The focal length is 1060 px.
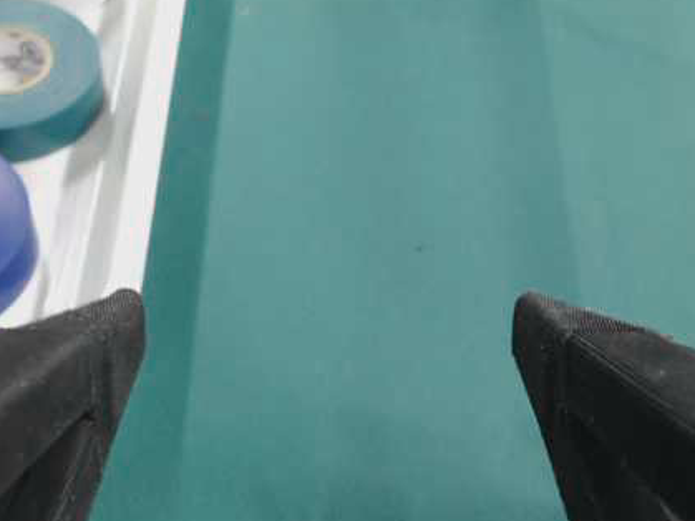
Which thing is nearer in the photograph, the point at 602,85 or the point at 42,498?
the point at 42,498

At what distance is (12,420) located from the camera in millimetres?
114

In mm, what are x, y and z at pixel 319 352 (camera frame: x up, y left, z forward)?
(-30, 9, 345)

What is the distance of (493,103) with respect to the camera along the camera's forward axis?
1.394ft

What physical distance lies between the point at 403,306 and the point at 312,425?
56 millimetres

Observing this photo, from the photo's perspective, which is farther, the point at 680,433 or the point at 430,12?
the point at 430,12

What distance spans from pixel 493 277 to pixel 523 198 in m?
0.04

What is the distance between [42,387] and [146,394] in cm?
21.2

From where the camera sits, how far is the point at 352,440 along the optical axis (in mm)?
326

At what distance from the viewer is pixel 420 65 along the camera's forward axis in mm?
437

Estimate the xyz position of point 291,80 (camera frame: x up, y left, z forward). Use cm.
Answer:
(7.3, 2.3, 42.6)

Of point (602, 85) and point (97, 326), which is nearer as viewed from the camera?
point (97, 326)

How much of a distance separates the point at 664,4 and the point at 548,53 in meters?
0.07

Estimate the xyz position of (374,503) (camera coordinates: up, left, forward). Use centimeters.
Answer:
(-7.2, -0.8, 31.3)

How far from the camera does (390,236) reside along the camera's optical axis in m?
0.38

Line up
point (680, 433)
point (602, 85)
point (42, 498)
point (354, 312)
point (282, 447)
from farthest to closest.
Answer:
point (602, 85)
point (354, 312)
point (282, 447)
point (42, 498)
point (680, 433)

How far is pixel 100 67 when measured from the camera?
397mm

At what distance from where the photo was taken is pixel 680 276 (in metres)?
0.38

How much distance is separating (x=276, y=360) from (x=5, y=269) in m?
0.09

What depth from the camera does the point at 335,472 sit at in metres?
0.32

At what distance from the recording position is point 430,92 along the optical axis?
42.7cm

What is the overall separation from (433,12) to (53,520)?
36.3 centimetres

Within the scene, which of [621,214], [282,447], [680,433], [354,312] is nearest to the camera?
[680,433]
